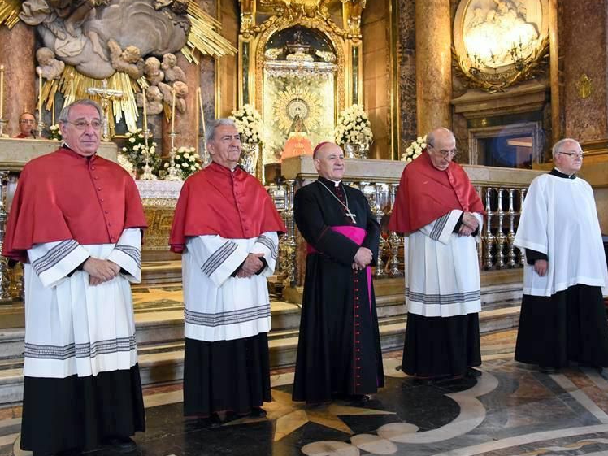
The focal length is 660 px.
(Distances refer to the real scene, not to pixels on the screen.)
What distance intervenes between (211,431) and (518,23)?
9.81 metres

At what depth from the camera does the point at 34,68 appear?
10.1 m

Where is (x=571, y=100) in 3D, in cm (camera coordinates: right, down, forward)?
(398, -190, 972)

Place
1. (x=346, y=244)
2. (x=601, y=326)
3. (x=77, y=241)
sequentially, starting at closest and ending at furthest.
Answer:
(x=77, y=241), (x=346, y=244), (x=601, y=326)

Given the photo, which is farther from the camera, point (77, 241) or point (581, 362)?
point (581, 362)

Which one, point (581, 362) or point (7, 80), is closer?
point (581, 362)

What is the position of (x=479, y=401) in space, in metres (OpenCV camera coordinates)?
(1.16, 1.15, 4.36)

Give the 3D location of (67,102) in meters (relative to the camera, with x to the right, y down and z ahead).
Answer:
(-3.66, -1.93, 10.27)

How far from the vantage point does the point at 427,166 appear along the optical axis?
16.6ft

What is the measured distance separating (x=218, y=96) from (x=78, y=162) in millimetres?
9297

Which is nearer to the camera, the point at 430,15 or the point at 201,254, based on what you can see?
the point at 201,254

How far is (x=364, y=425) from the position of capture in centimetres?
389

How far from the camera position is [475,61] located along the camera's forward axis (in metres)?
11.9

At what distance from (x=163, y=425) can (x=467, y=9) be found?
10.3m

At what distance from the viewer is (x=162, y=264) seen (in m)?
8.75

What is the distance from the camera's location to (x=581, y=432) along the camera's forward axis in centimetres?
372

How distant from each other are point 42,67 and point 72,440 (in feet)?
26.7

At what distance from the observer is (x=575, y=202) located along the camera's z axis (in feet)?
17.3

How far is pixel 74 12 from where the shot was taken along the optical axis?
1007cm

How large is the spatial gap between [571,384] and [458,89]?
8.38 metres

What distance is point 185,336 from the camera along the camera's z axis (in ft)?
12.9

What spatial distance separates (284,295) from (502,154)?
7.04 metres

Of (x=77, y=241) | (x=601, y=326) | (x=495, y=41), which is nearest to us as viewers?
(x=77, y=241)
